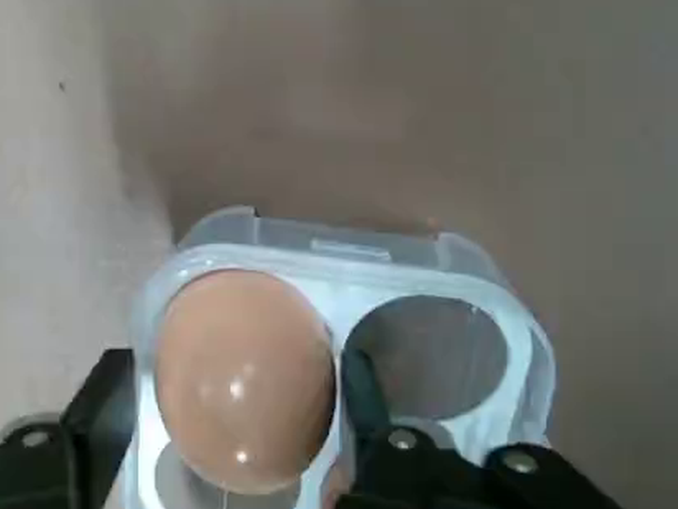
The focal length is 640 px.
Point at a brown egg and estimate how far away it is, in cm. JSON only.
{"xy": [242, 376], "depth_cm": 13.4}
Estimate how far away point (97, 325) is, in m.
0.200
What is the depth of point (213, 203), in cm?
18.4
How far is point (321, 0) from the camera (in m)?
0.166
